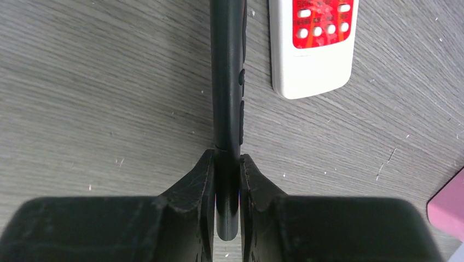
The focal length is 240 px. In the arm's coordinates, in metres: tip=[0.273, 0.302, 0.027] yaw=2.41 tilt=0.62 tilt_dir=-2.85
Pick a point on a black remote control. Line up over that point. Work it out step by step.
Black remote control: at (227, 82)
Spot straight below the gripper: (222, 150)
Error right in the image ≈ -0.011 m (measured in the arm's xy plane; from this camera angle, the point appears right of the landing spot)
Error up in the image ≈ 0.053 m
Image right, in the arm's axes = (cos(yaw), sin(yaw)) = (cos(2.41), sin(2.41)) = (-0.744, 0.668)
Image up, in the arm's axes = (-sin(yaw), cos(yaw)) = (-0.668, -0.744)
Move = error right × image right + error up × image up = -0.011 × (-0.744, 0.668) + 0.053 × (-0.668, -0.744) = (-0.027, -0.047) m
Target = tip + move = (0.273, 0.302) + (-0.027, -0.047) = (0.246, 0.255) m
Length of the move = √((-0.027)² + (-0.047)²) = 0.054 m
Lined up already (within 0.02 m)? 0.054 ≥ 0.02, so no
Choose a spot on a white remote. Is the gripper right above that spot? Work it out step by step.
White remote: at (312, 49)
Spot straight below the gripper: (222, 150)
Error right in the image ≈ 0.049 m
Error up in the image ≈ 0.065 m
Image right, in the arm's axes = (cos(yaw), sin(yaw)) = (cos(2.41), sin(2.41)) = (-0.744, 0.668)
Image up, in the arm's axes = (-sin(yaw), cos(yaw)) = (-0.668, -0.744)
Move = error right × image right + error up × image up = 0.049 × (-0.744, 0.668) + 0.065 × (-0.668, -0.744) = (-0.080, -0.016) m
Target = tip + move = (0.273, 0.302) + (-0.080, -0.016) = (0.193, 0.286) m
Length of the move = √((-0.080)² + (-0.016)²) = 0.082 m
Lined up (within 0.02 m)? 0.082 ≥ 0.02, so no
